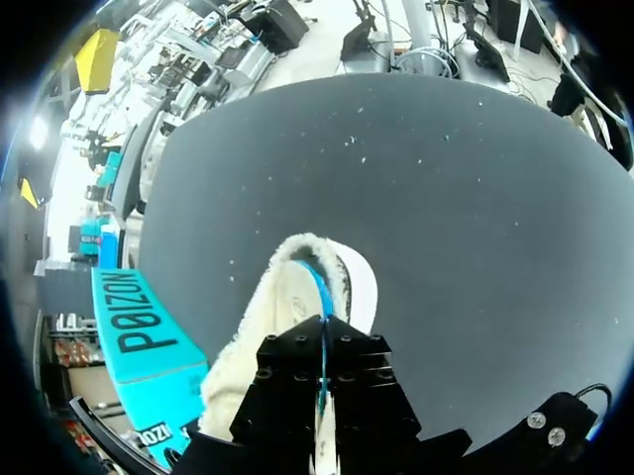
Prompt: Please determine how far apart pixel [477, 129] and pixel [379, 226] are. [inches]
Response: Around 5.2 inches, point to point.

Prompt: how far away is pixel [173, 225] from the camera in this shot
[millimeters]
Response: It's about 309 millimeters away.

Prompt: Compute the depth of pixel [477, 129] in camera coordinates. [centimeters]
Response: Roughly 12.6 centimeters from the viewpoint.

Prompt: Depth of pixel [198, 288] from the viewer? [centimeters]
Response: Its depth is about 25.5 centimeters.

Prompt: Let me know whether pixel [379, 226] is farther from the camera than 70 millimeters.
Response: yes

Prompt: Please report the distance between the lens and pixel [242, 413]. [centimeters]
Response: It's roughly 4.6 centimeters from the lens.

